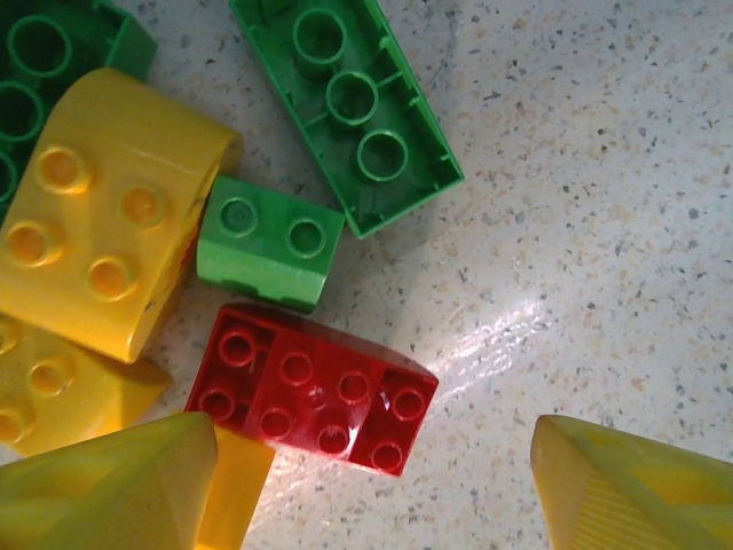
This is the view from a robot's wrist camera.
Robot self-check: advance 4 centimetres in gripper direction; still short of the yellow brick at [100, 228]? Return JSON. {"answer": false}
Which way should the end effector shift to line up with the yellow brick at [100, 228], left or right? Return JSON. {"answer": "left"}
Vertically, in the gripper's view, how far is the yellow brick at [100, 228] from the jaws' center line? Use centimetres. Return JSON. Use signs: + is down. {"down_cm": -4.0}
